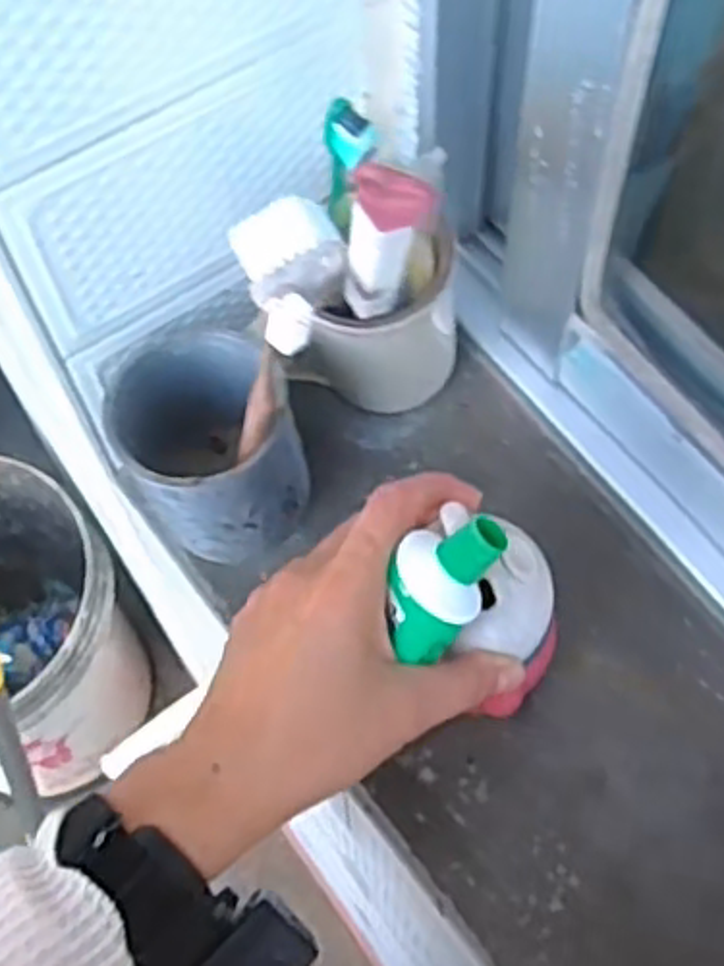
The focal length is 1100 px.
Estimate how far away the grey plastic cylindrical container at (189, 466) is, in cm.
50.7
